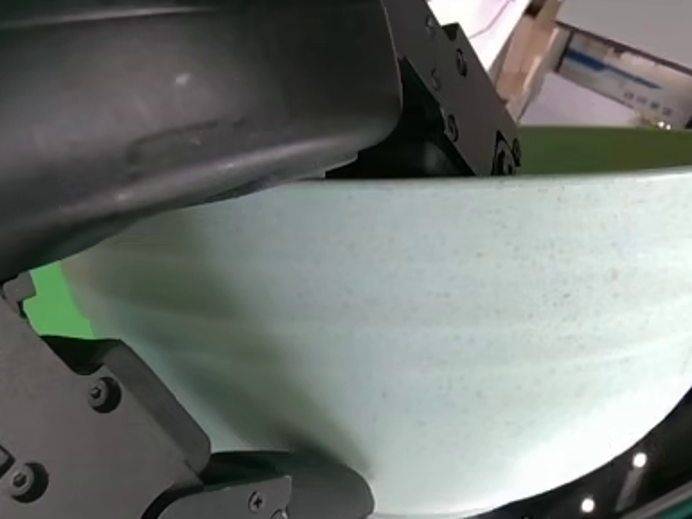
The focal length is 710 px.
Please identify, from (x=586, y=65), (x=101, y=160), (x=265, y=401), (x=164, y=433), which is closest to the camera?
(x=101, y=160)

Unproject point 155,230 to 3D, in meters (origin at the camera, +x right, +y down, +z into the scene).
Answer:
(-0.025, -0.004, 0.097)

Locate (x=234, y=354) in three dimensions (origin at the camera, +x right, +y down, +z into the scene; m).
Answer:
(-0.016, 0.014, 0.103)

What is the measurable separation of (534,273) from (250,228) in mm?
36

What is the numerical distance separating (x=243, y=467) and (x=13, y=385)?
0.109 ft

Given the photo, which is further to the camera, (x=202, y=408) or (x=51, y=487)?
(x=202, y=408)

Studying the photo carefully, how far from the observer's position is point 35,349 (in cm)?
6.6

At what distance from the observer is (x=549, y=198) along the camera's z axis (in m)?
0.084

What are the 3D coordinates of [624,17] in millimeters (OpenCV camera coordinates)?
(455, -396, 1137)

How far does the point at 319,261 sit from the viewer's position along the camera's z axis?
90 millimetres

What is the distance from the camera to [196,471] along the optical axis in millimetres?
82

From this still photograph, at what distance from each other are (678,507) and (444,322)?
5.941 meters

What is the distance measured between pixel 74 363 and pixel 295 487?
33 mm

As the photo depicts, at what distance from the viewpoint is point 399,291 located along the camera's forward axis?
0.296 ft

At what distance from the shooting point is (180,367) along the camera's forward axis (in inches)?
4.37

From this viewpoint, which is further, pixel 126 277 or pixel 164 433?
pixel 126 277

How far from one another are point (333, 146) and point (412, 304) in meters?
0.027

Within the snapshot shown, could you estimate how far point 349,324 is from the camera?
0.094 meters

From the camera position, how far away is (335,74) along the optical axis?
2.76 inches

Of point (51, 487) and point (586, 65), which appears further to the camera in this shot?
point (586, 65)

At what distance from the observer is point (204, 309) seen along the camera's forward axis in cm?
10.1

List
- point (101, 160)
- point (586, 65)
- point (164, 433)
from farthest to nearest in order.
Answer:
point (586, 65) > point (164, 433) > point (101, 160)
